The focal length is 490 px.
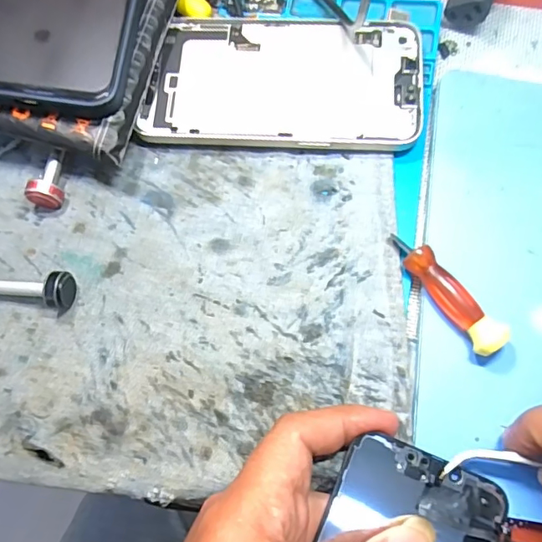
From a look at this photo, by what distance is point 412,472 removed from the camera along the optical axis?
0.20 meters

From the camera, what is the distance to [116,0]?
0.779 feet

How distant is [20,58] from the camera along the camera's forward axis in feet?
0.75

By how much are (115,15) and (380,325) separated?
0.19m

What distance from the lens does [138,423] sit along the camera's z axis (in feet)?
0.71

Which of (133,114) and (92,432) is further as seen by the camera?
(133,114)

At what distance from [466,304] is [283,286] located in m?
0.08

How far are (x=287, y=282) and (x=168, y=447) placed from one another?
9.0 cm

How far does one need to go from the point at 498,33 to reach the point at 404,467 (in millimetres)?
235

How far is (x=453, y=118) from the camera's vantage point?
0.25 m

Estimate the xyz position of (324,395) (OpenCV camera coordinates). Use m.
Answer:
(0.024, 0.054, 0.214)

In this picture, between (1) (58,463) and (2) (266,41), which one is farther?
(2) (266,41)

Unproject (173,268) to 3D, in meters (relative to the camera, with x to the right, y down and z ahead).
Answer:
(-0.047, -0.001, 0.237)

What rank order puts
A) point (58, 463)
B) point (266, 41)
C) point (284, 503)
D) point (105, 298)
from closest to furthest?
1. point (284, 503)
2. point (58, 463)
3. point (105, 298)
4. point (266, 41)

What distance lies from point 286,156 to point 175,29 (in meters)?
0.09

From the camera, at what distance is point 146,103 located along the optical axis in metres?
0.26

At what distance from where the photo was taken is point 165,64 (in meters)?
0.26

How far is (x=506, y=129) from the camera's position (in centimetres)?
24.7

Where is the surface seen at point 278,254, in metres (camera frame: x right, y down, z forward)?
(0.004, -0.008, 0.237)

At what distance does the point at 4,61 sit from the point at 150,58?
0.07 m

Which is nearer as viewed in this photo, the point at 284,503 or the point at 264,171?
the point at 284,503

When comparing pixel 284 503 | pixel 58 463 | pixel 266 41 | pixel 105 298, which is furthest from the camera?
pixel 266 41

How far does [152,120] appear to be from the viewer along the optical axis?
0.25 metres
